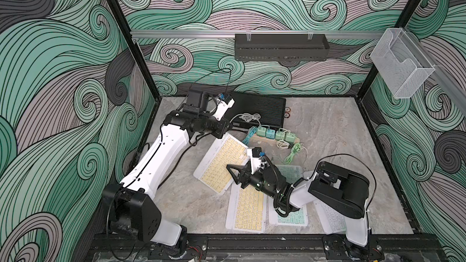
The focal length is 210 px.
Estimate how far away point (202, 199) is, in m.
0.86
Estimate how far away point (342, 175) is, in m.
0.53
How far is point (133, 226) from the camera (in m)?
0.42
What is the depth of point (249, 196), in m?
0.87
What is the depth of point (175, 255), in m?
0.69
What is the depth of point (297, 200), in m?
0.63
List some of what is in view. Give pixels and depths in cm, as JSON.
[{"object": "black base rail", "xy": [119, 244], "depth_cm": 76.2}]
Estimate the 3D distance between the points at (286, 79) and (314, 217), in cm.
70.5
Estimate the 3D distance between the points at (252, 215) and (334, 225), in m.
0.31
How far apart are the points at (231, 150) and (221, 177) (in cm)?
12.6
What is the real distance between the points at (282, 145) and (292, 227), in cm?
32.8
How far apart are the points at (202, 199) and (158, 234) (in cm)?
33.8
